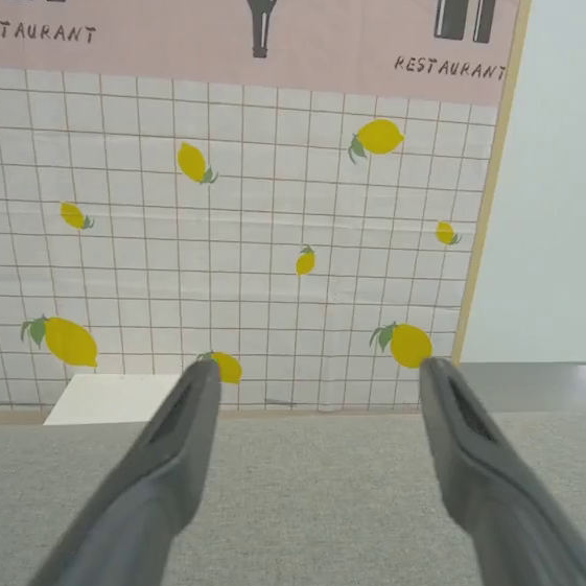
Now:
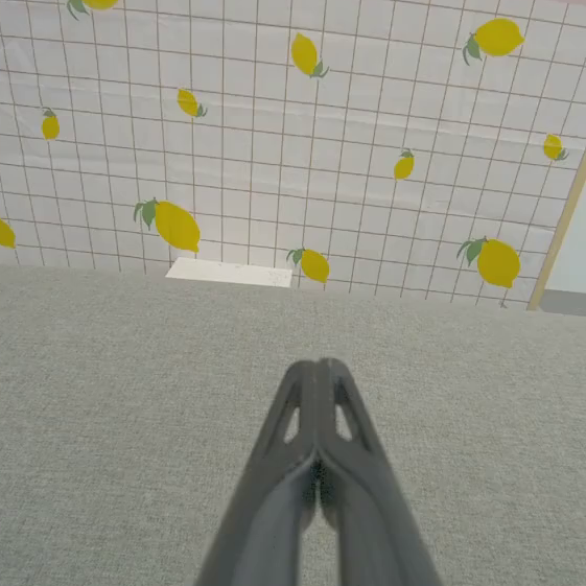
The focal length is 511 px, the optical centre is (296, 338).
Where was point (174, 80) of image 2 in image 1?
[56, 195]
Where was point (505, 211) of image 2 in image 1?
[409, 296]
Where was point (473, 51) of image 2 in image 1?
[358, 151]
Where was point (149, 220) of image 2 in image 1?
[39, 339]
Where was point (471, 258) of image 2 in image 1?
[384, 344]
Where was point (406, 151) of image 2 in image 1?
[306, 248]
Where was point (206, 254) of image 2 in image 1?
[106, 368]
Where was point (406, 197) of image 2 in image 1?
[312, 292]
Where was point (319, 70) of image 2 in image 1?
[208, 176]
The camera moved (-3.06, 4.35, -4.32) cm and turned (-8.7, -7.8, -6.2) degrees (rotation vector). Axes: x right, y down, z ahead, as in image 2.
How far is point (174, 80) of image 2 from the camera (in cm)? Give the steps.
Same point in image 1: (56, 195)
Lens distortion: small
Corrected for the turn = (56, 195) rotated by (8.7, 7.8, 6.2) degrees = (146, 95)
Parallax in x = 146 - 174 = -28 px
Pixels from centre = 146 - 296 = -150 px
Depth = (focal length × move right - pixels from centre × move ahead) / parallax = (511 × (-3.06) - (-150) × (-4.32)) / (-28) = (-1563.66 - 648) / (-28) = -2211.66 / (-28) = 79.0 cm
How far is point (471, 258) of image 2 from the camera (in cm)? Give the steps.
Same point in image 1: (384, 344)
Lens distortion: small
Corrected for the turn = (384, 344) rotated by (8.7, 7.8, 6.2) degrees = (462, 279)
Parallax in y = 279 - 258 = 21 px
Pixels from centre = 279 - 338 = -59 px
Depth = (focal length × move down - pixels from centre × move ahead) / parallax = (511 × 4.35 - (-59) × (-4.32)) / 21 = (2222.85 - 254.88) / 21 = 1967.97 / 21 = 93.7 cm
